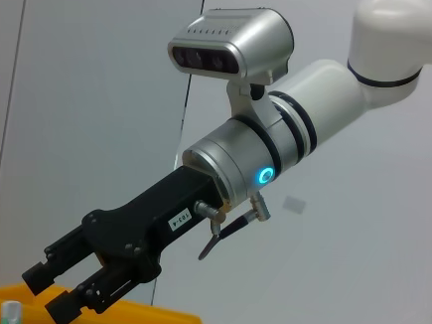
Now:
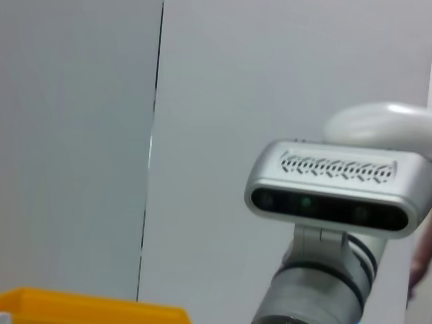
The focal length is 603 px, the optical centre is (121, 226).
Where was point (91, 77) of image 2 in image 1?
[123, 77]
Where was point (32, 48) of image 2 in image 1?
[66, 41]
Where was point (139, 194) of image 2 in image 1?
hidden
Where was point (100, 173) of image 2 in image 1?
[124, 175]
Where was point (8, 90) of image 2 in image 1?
[38, 82]
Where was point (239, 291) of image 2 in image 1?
[256, 308]
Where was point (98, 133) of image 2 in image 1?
[125, 135]
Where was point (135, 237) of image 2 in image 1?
hidden
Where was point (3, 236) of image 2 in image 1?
[21, 228]
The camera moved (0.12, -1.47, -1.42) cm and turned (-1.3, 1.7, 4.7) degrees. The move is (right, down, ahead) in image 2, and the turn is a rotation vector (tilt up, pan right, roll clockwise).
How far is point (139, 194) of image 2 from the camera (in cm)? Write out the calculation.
Match in image 1: hidden, so can't triangulate
Depth ~ 98.7 cm
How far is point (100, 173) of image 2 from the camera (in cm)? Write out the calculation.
Match in image 1: (124, 175)
Lens distortion: small
With the camera's turn undone = (124, 175) rotated by (1.3, -1.7, -4.7) degrees = (101, 162)
Disparity in y = 162 - 173 = -11 px
Pixels from centre = 162 - 226 = -64 px
Depth = (focal length * move down - pixels from centre * move ahead) / disparity = (603 * (-1.47) - (-64) * (-1.42)) / (-11) = (-886.41 - 90.88) / (-11) = -977.29 / (-11) = 88.8 cm
